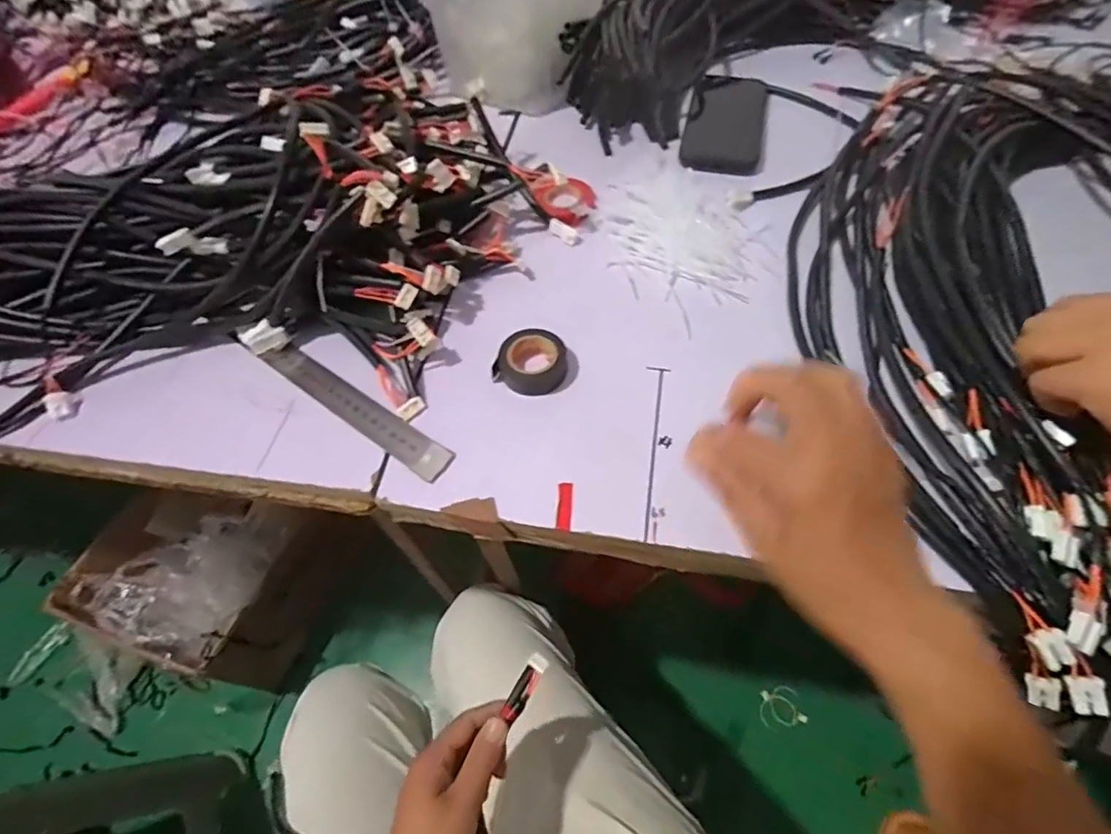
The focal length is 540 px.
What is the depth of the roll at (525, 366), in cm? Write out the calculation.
Endpoints: (492, 366), (568, 366)
Real span ≈ 5.8 cm
Apparent span = 568 - 492 = 76 px
Depth = focal length × real span / apparent span = 540 × 5.8 / 76 = 41.2 cm
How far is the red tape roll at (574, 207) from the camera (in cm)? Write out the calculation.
Endpoints: (534, 197), (597, 197)
Real span ≈ 5.9 cm
Apparent span = 597 - 534 = 63 px
Depth = focal length × real span / apparent span = 540 × 5.9 / 63 = 50.6 cm
